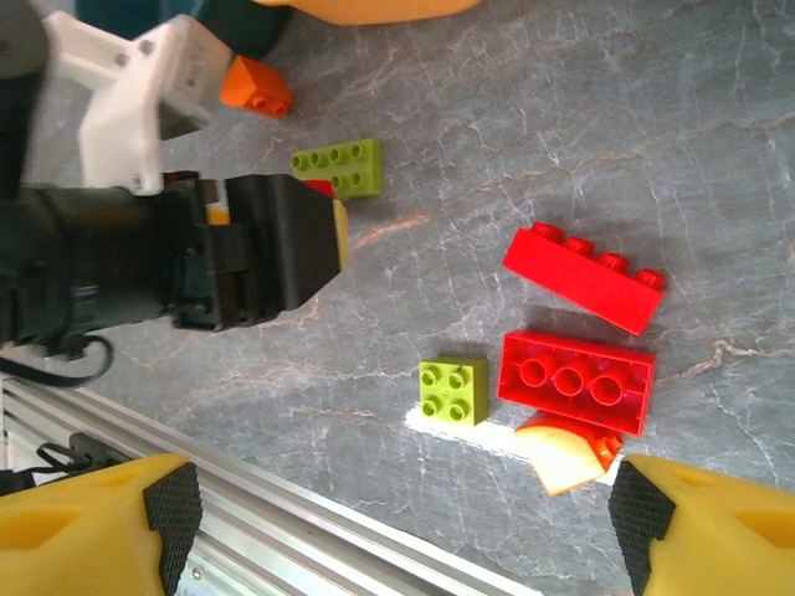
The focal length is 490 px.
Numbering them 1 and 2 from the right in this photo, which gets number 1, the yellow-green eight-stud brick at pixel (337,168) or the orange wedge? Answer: The orange wedge.
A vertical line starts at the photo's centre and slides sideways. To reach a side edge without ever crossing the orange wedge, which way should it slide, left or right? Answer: Left.
